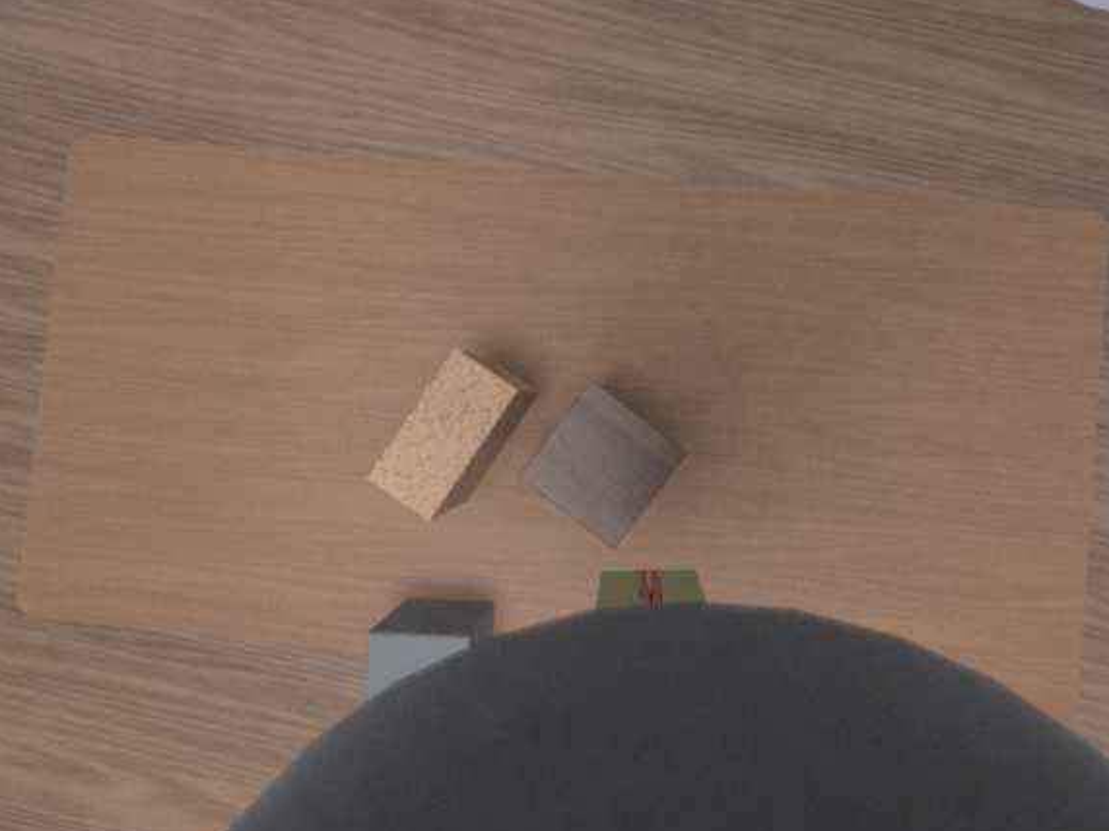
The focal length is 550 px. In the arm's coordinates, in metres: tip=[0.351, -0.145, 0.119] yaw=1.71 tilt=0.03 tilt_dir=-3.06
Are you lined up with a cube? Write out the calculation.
Cube: at (603, 465)
Spot straight below the gripper: (642, 519)
Offset right in the picture ≈ -0.015 m
Offset up in the picture ≈ 0.030 m
Picture right, in the arm's axes = (cos(yaw), sin(yaw)) = (cos(1.71), sin(1.71)) = (-0.139, 0.990)
Picture up, in the arm's axes = (-sin(yaw), cos(yaw)) = (-0.990, -0.139)
Move = offset right × picture right + offset up × picture up = -0.015 × (-0.139, 0.990) + 0.030 × (-0.990, -0.139) = (-0.028, -0.019) m
Goal = tip + move = (0.351, -0.145) + (-0.028, -0.019) = (0.323, -0.164) m
Distance to move = √((-0.028)² + (-0.019)²) = 0.034 m
Lined up (within 0.02 m)? 0.034 ≥ 0.02, so no
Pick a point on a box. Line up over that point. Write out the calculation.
Box: at (453, 435)
Spot straight below the gripper: (642, 519)
Offset right in the picture ≈ -0.071 m
Offset up in the picture ≈ 0.042 m
Picture right, in the arm's axes = (cos(yaw), sin(yaw)) = (cos(1.71), sin(1.71)) = (-0.139, 0.990)
Picture up, in the arm's axes = (-sin(yaw), cos(yaw)) = (-0.990, -0.139)
Move = offset right × picture right + offset up × picture up = -0.071 × (-0.139, 0.990) + 0.042 × (-0.990, -0.139) = (-0.032, -0.076) m
Goal = tip + move = (0.351, -0.145) + (-0.032, -0.076) = (0.319, -0.221) m
Distance to move = √((-0.032)² + (-0.076)²) = 0.082 m
Lined up before the move (within 0.02 m)? 0.082 ≥ 0.02, so no
